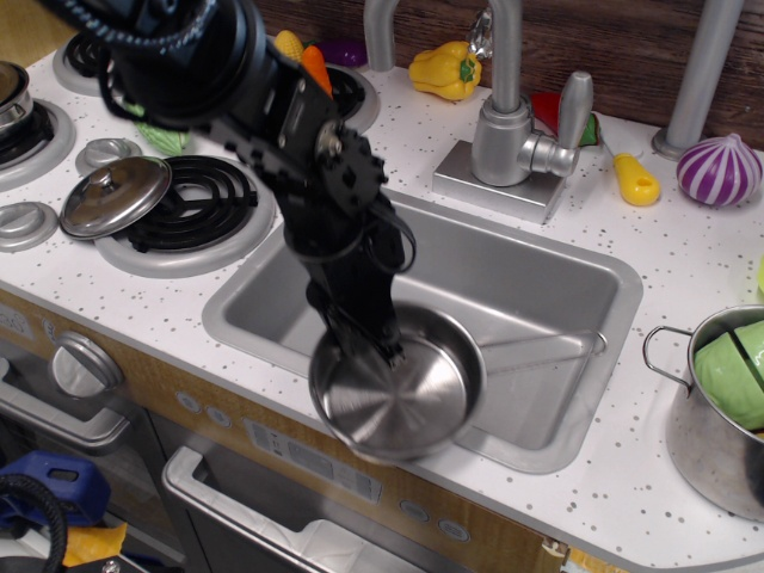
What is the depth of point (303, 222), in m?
0.34
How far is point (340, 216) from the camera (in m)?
0.34
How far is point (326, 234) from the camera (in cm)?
34.0
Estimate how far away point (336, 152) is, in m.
0.30
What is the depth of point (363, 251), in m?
0.37
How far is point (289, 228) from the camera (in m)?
0.35
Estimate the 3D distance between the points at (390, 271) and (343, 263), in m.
0.04
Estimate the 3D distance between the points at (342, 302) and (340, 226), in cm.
5.6
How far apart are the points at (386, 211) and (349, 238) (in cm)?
2.6
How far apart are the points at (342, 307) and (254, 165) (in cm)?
9.6
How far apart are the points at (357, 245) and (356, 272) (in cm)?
2.1
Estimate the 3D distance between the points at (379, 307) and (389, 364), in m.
0.03
